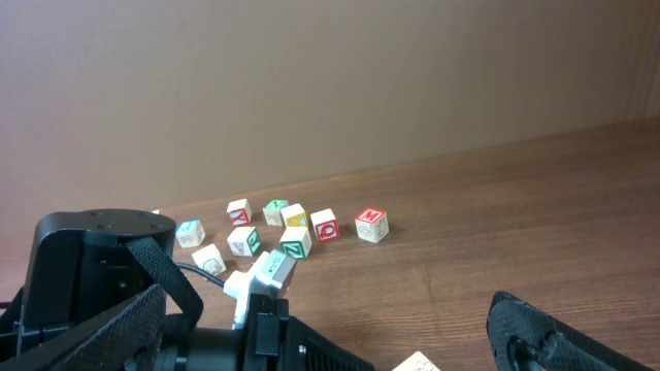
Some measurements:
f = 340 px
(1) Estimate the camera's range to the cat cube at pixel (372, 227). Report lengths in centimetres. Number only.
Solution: 41.9
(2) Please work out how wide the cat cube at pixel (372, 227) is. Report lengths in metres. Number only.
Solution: 0.040
